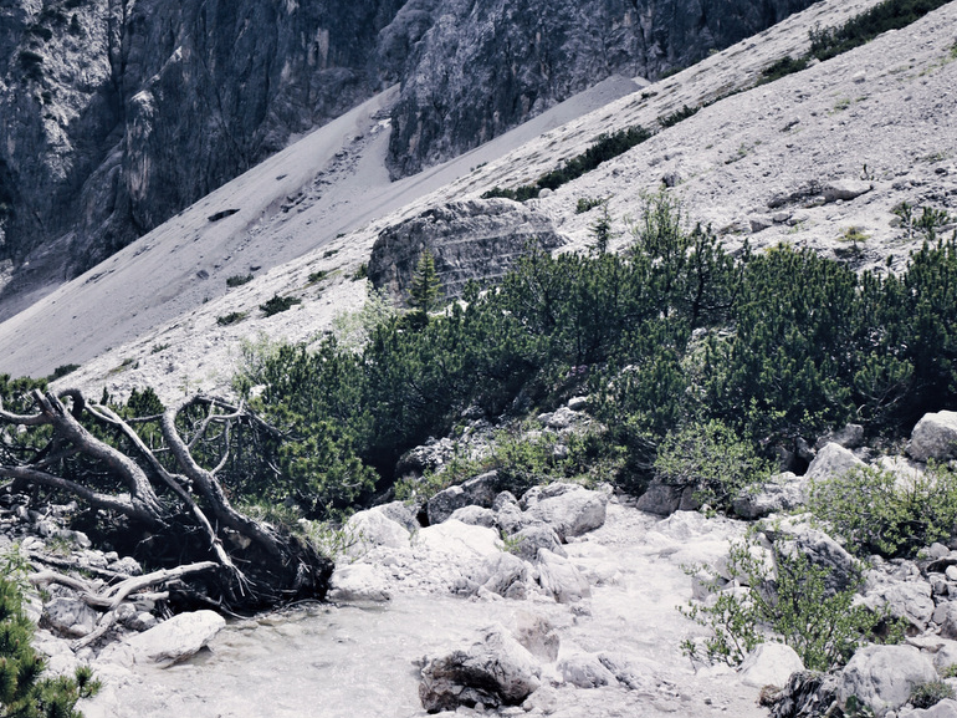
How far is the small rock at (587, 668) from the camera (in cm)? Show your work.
Edges: (562, 674), (613, 674)
True size ≈ 37.7 cm
Size in pixels = 613 - 562 = 51 px
Focal length ≈ 800 px
Depth = focal length × true size / size in pixels = 800 × 37.7 / 51 = 591.4 cm
